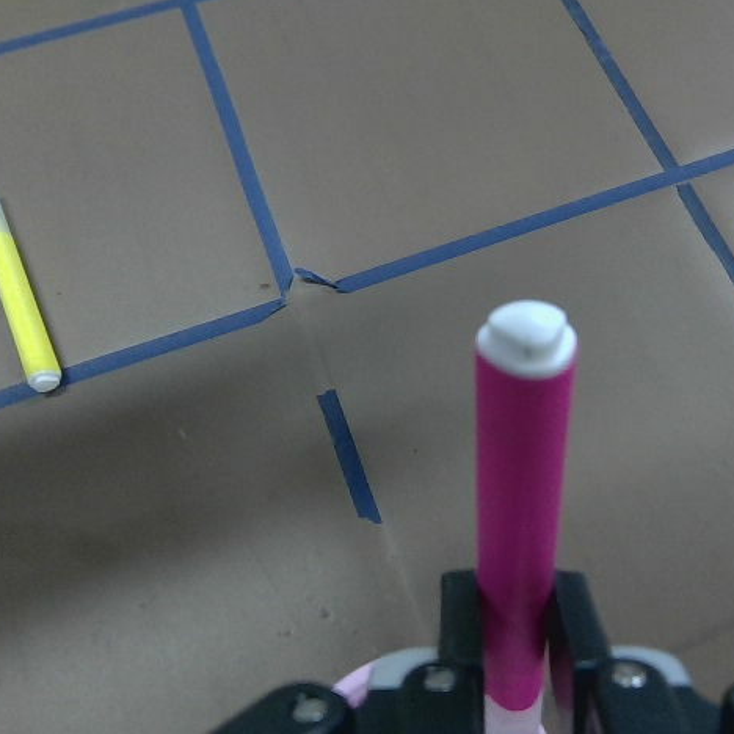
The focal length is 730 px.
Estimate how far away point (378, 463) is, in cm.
36.7
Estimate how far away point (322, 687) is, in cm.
11.0
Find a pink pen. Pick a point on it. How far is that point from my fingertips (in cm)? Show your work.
Where the fingertips would meet: pixel (514, 626), depth ≈ 16.0 cm
Pink pen: pixel (527, 341), depth ≈ 10.9 cm
Ahead = object depth - fingertip depth = 10.9 - 16.0 = -5.1 cm
Right of the fingertips ≈ -0.1 cm
Down from the fingertips ≈ -6.2 cm
Straight-line distance = √(ahead² + right² + down²) = √((-5.1)² + (-0.1)² + (-6.2)²) = 8.0 cm
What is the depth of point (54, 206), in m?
0.419
